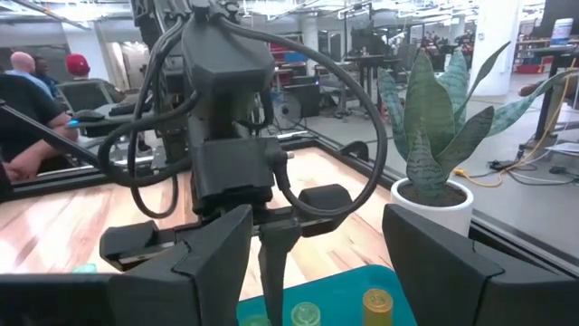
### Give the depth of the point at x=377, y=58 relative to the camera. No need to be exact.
154 inches

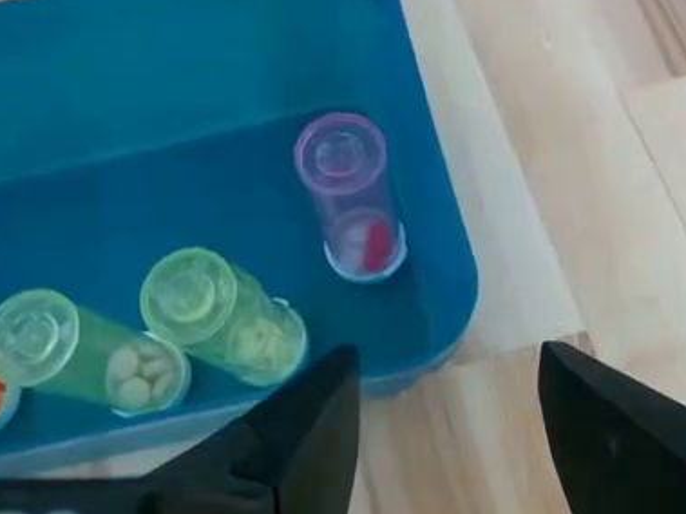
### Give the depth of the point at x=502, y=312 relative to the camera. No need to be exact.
7 inches

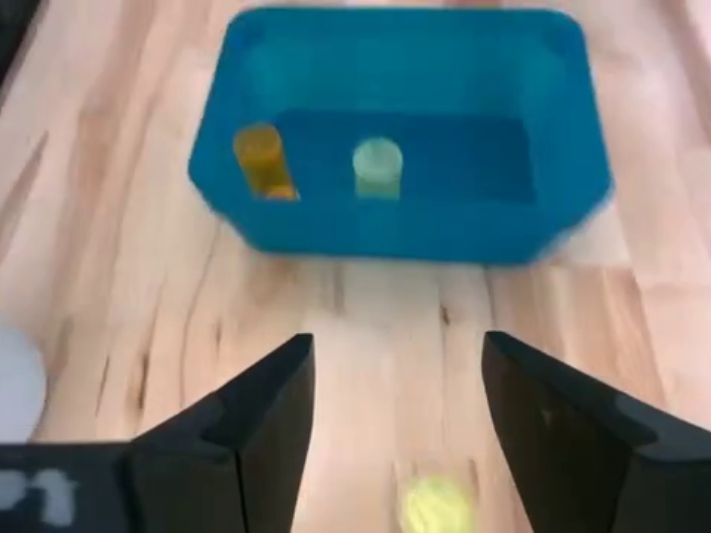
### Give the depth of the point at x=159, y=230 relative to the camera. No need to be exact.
11 inches

